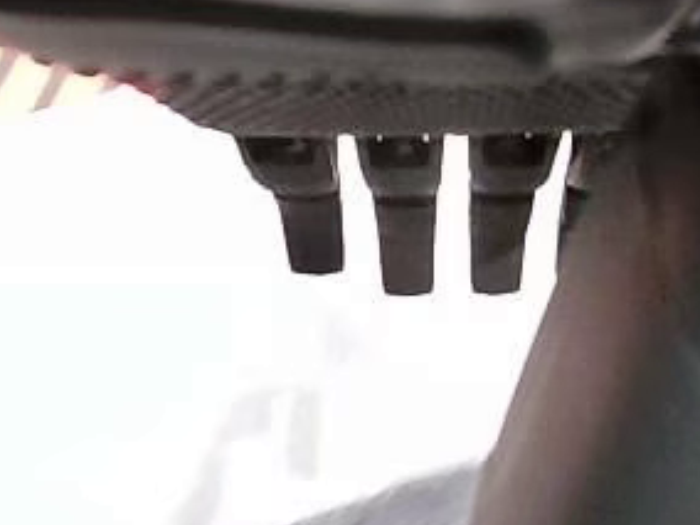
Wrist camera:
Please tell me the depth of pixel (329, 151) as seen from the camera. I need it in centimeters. Approximately 13.2 cm.
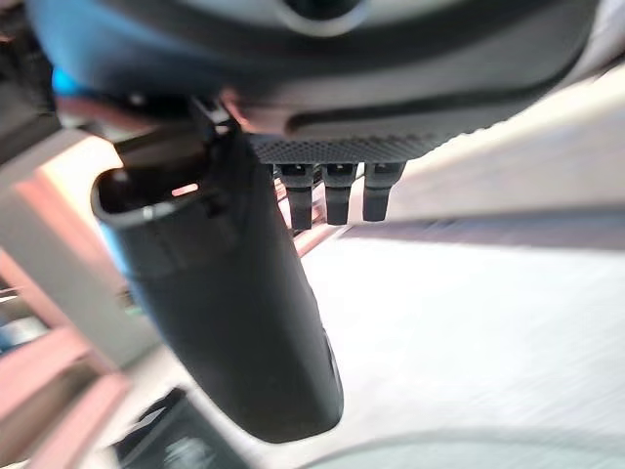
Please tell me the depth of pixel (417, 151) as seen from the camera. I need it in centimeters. Approximately 7.8 cm.
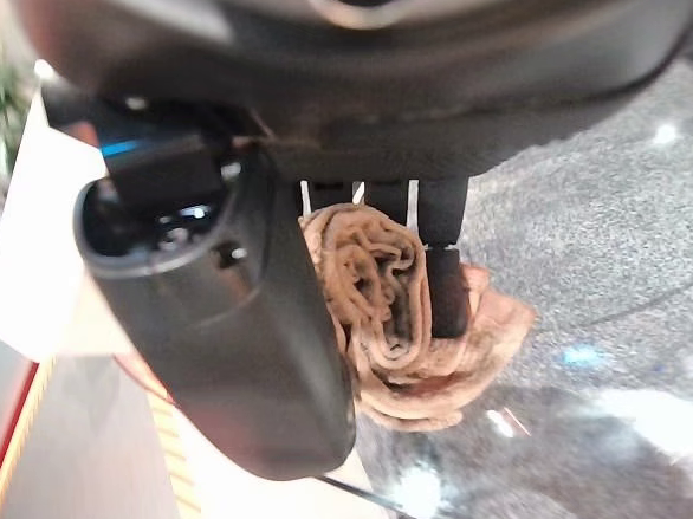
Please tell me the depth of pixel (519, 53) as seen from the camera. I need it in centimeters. Approximately 4.5 cm.
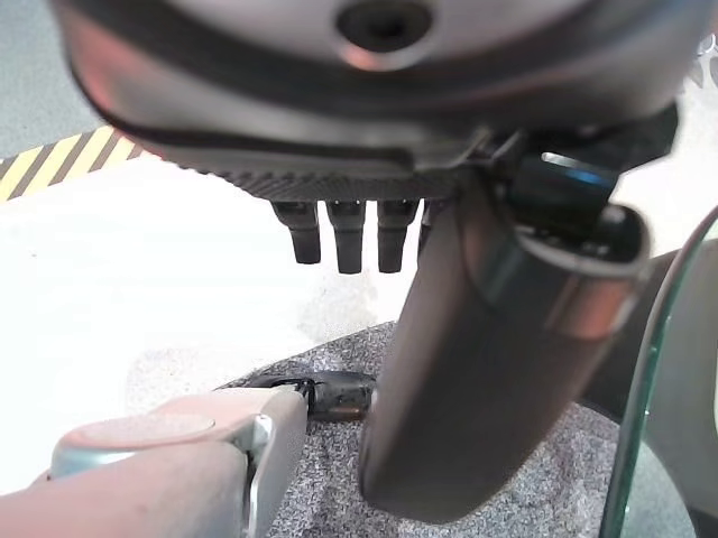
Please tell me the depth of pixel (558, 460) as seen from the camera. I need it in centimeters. Approximately 50.4 cm.
